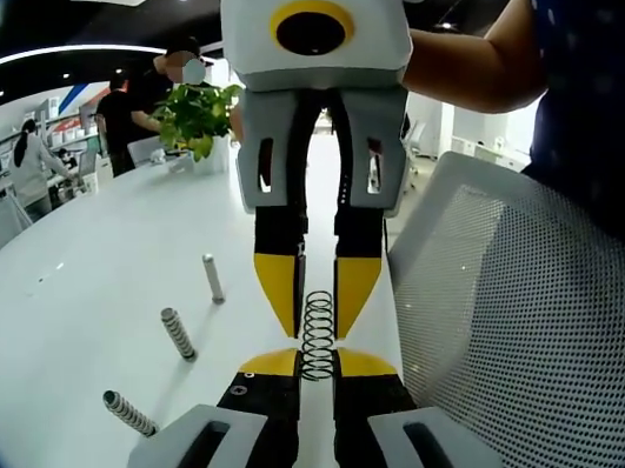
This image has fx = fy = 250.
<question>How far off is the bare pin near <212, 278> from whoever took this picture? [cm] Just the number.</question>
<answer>24.4</answer>
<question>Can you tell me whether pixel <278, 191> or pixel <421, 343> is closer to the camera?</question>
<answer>pixel <278, 191></answer>
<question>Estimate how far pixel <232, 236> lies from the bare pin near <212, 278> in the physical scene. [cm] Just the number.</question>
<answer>15.8</answer>
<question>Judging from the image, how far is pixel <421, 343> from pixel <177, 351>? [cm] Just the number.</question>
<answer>23.6</answer>
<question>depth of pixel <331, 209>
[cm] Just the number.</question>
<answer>49.2</answer>
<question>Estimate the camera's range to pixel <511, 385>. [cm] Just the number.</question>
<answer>10.1</answer>
